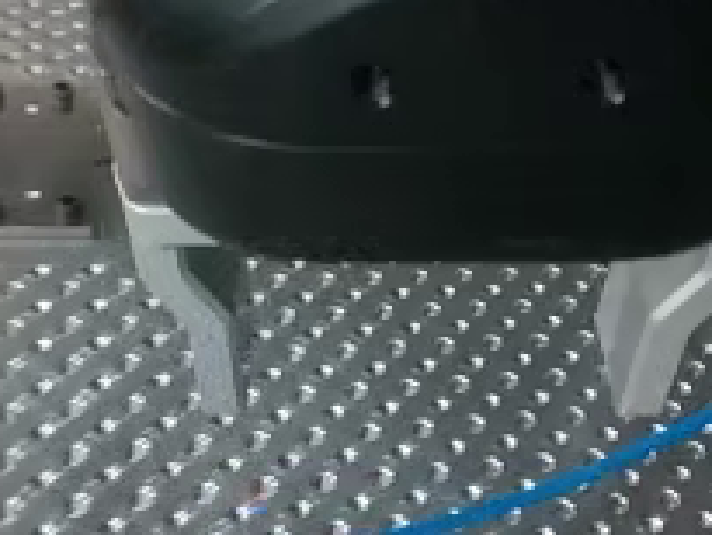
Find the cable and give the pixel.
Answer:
[574, 477]

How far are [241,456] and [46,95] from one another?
21.9cm

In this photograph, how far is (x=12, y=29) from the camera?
52.7cm

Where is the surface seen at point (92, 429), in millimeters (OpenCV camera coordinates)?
(-89, 54, 352)

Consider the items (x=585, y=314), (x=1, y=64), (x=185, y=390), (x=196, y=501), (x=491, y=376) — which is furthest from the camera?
(x=1, y=64)

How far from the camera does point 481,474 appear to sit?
0.364 m

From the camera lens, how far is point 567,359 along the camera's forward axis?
41.7cm

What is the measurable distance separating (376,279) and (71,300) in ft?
0.399

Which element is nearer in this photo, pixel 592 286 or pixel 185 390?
pixel 185 390

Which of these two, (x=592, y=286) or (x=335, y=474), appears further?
(x=592, y=286)

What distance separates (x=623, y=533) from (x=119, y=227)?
0.229m

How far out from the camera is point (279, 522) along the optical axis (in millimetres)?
334

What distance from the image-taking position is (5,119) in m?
0.466

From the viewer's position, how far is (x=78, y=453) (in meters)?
0.346

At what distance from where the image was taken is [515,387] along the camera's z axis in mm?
397

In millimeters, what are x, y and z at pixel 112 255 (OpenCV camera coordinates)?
(-96, -5, 418)

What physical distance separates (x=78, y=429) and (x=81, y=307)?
5.8cm

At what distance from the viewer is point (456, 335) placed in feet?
1.358
